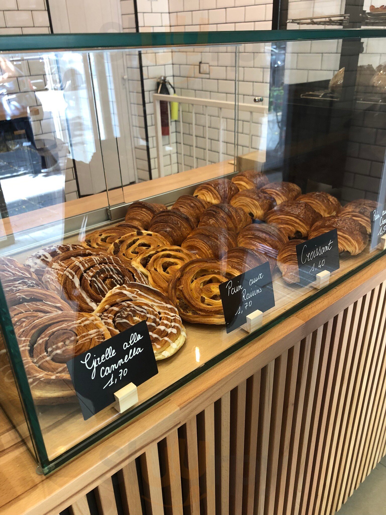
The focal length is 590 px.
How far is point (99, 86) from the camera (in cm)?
83.9
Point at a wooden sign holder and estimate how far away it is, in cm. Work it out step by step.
Pixel: (126, 397)
Endpoints: (117, 411), (134, 384)
Size in pixels = sqrt((134 - 117)^2 + (411 - 384)^2) = 32 px
Actual size: about 3.3 cm
Distance = focal length * actual size / size in pixels = 590 * 3.3 / 32 = 60.8 cm
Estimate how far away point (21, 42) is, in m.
0.516
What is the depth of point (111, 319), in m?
0.655
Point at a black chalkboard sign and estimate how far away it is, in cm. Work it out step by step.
Pixel: (112, 368)
Endpoints: (78, 396), (149, 338)
Size in pixels = sqrt((149 - 78)^2 + (396 - 338)^2) = 92 px
Actual size: about 9.4 cm
Distance = focal length * actual size / size in pixels = 590 * 9.4 / 92 = 60.3 cm
